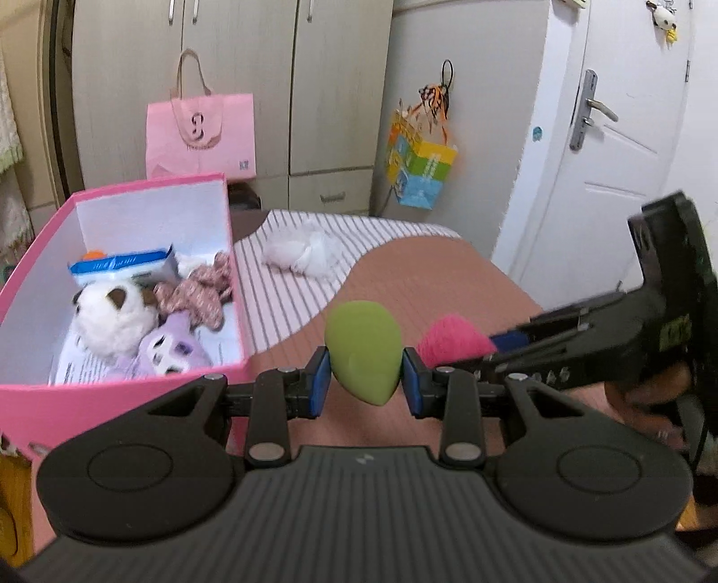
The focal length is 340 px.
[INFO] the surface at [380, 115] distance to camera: 114.5 cm
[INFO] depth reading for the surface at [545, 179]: 71.5 cm
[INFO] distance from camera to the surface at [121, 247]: 34.5 cm
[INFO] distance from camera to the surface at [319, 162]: 114.0 cm
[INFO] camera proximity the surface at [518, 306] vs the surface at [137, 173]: the surface at [518, 306]
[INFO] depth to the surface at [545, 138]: 64.6 cm
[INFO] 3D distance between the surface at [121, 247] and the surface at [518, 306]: 51.8 cm
